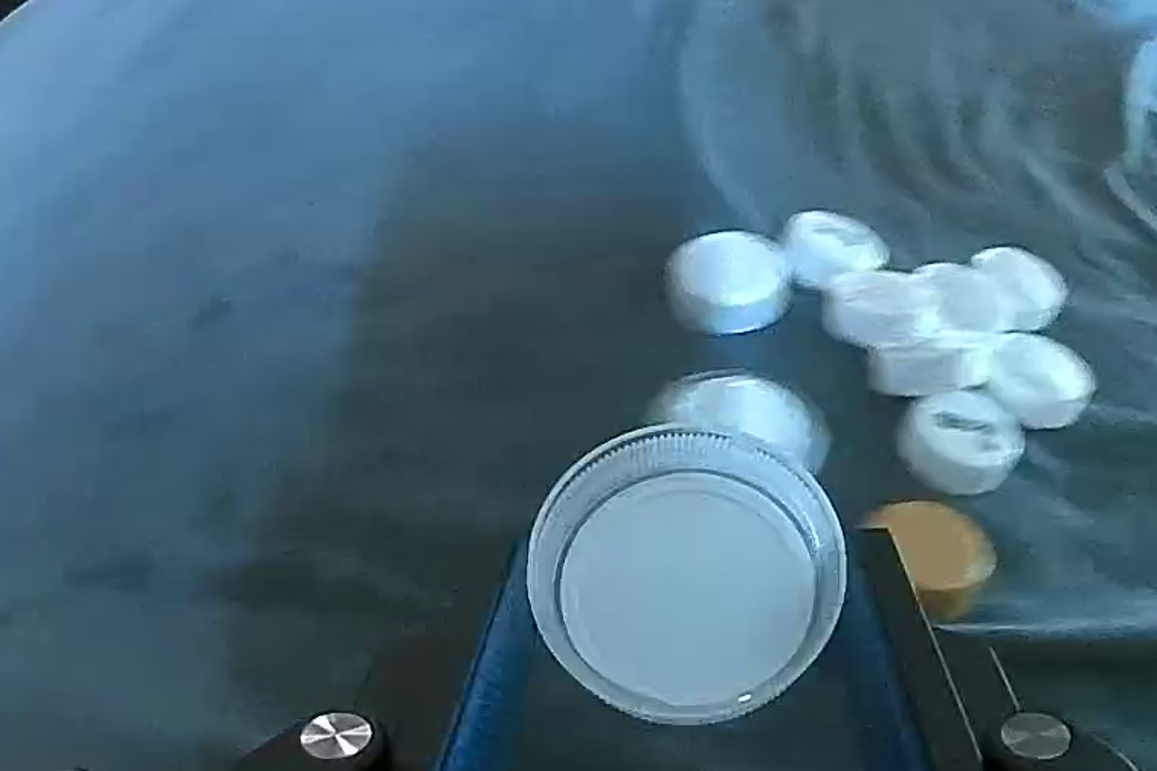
Would a robot that believes the small white cap at x=727, y=286 is further right than the yellow cap at x=947, y=554 in this view be mistaken?
Options: yes | no
yes
Does the left side of the frame lie nearer to the yellow cap at x=947, y=554 than the right side does?
Options: yes | no
no
With image rows numbered from the top starting at zero, is the row number of the yellow cap at x=947, y=554 smaller than that of the small white cap at x=727, y=286?
Options: yes | no
no
